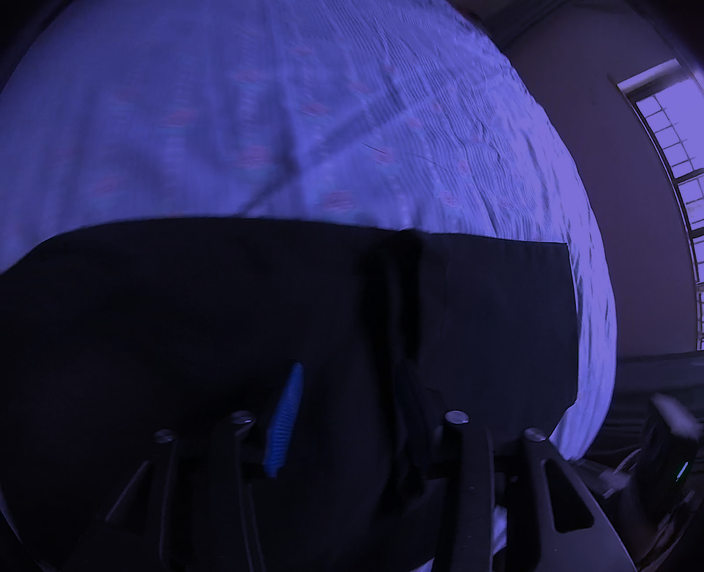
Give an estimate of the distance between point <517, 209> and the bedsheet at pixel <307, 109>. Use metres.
Close to 0.249 m.
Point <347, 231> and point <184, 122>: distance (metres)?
About 0.141 m.
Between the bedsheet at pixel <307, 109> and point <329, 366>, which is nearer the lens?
Point <329, 366> is in front.
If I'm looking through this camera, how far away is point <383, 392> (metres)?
It's about 0.150 m away.
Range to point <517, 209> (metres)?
It's 0.260 m away.
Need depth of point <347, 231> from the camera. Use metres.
The camera is 0.161 m from point <347, 231>.
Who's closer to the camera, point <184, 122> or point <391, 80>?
Point <184, 122> is nearer.
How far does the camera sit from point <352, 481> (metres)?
Close to 0.131 m.
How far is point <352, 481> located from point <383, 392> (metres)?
Approximately 0.058 m.
